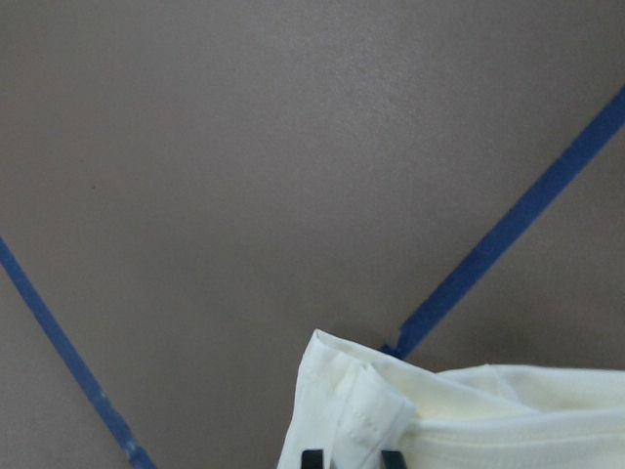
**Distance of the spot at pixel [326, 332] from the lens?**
Depth: 20.5 centimeters.

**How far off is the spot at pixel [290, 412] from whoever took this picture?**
20.4 centimeters from the camera.

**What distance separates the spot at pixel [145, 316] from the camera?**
24.0 centimeters from the camera.

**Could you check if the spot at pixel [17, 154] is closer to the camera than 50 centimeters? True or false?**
True.

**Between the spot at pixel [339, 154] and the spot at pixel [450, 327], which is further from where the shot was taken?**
The farther one is the spot at pixel [339, 154].

